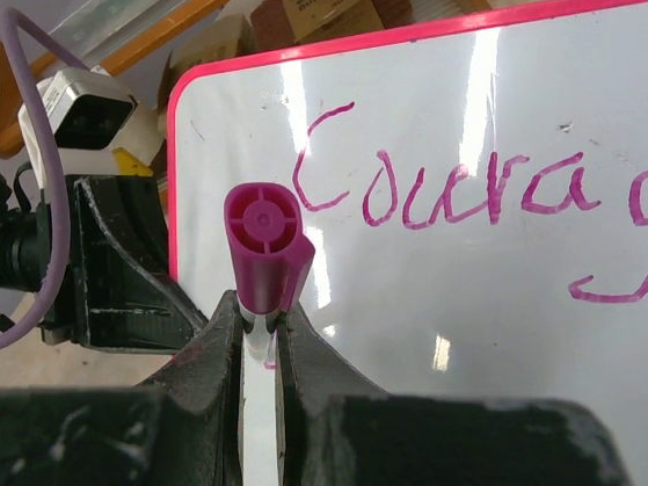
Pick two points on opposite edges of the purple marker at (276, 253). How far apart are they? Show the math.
True span ≈ 1.4 cm
Endpoints: (232, 261), (312, 247)
Span in the image = √((312 - 232)² + (261 - 247)²) = 81 px
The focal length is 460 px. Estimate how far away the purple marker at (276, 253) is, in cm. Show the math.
Distance = focal length · true span / span in the image = 460 · 1.4 / 81 = 8.0 cm
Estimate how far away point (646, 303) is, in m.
0.135
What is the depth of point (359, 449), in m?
0.036
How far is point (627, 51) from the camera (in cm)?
13.3
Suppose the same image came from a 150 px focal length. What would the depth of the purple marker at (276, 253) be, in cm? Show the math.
Distance = focal length · true span / span in the image = 150 · 1.4 / 81 = 2.6 cm
